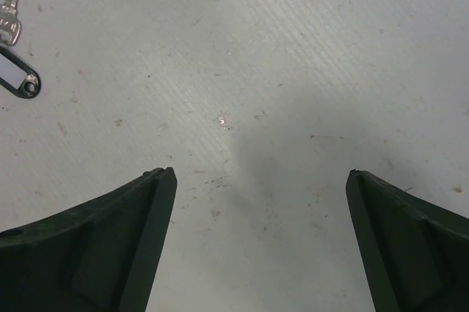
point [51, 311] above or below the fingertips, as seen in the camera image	below
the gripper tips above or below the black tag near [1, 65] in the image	below
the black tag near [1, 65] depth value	22.5 centimeters
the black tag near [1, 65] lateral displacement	left 18.6 centimeters
